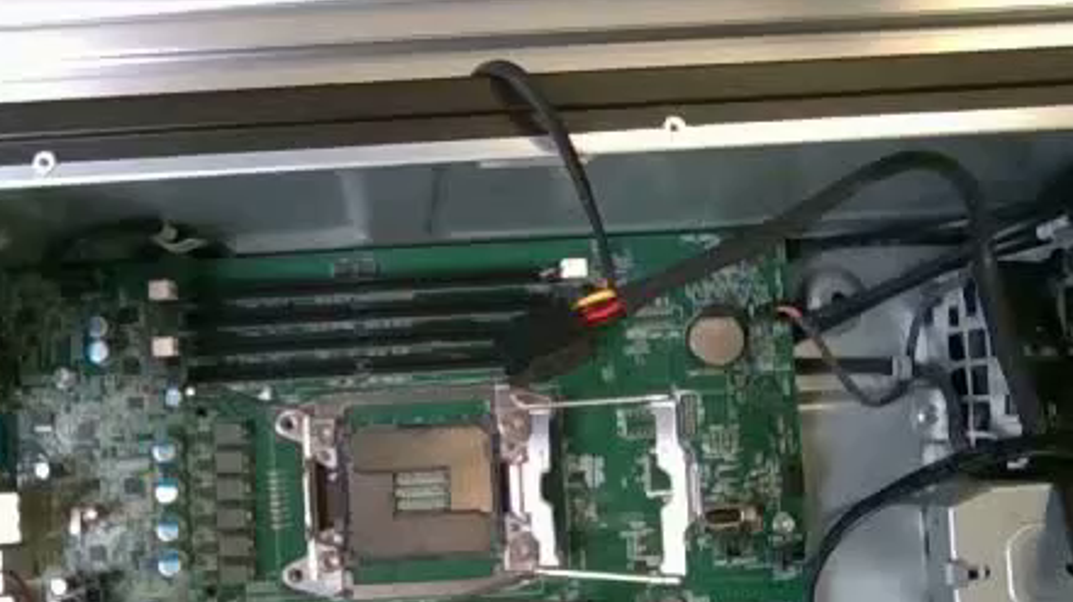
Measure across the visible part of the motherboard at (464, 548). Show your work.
Physical span ~ 28.6 cm
Opposite edges: (20, 588), (798, 519)
Apparent span = sqrt((798 - 20)**2 + (588 - 519)**2) = 781 px
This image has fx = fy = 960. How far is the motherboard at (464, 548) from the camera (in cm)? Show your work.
Distance = focal length * physical span / apparent span = 960 * 28.6 / 781 = 35.2 cm
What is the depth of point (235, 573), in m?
0.348
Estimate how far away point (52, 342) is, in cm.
35.6
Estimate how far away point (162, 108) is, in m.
0.208
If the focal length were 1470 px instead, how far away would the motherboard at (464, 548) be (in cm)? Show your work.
Distance = focal length * physical span / apparent span = 1470 * 28.6 / 781 = 53.8 cm
